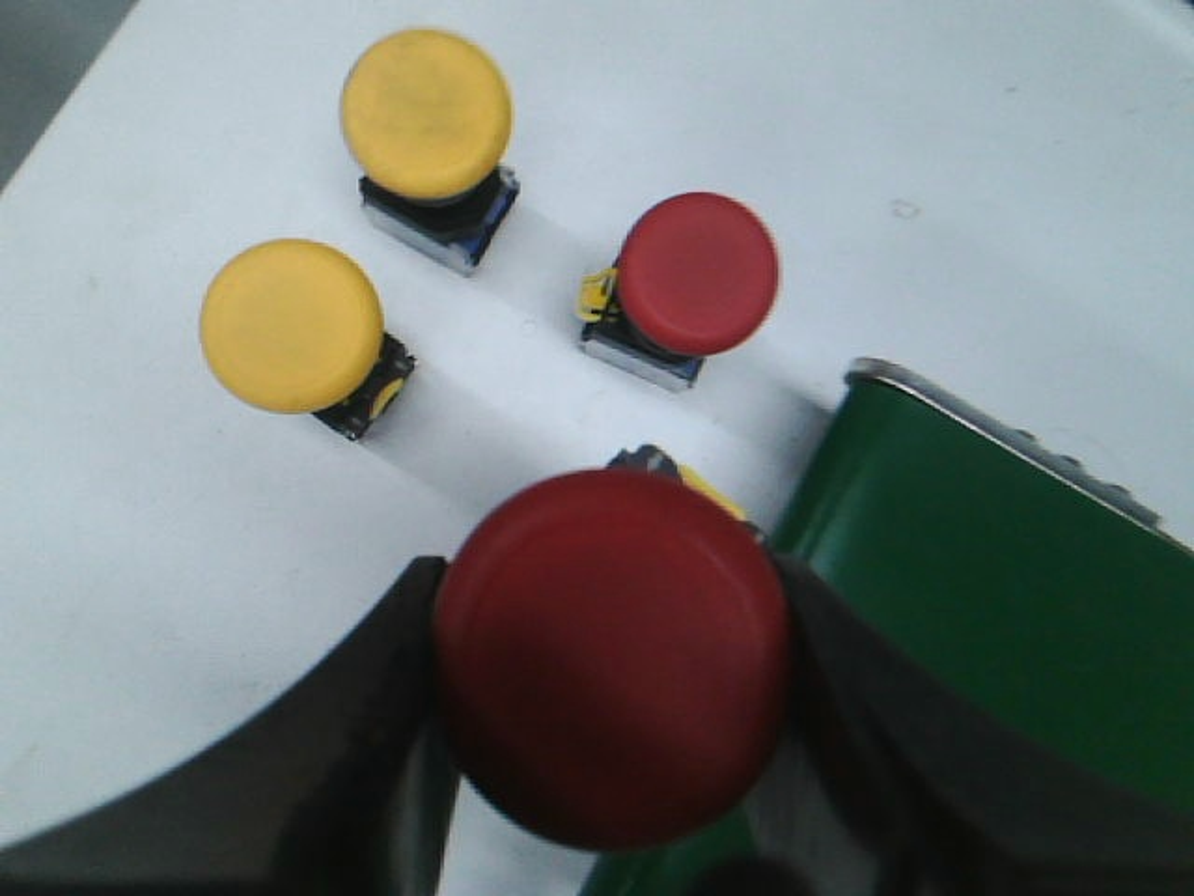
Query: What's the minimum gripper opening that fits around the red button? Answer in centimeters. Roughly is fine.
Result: 4 cm
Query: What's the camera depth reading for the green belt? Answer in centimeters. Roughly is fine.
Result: 22 cm
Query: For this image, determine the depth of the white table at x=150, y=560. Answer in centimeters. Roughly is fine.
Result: 26 cm
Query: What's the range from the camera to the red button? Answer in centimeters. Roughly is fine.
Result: 9 cm
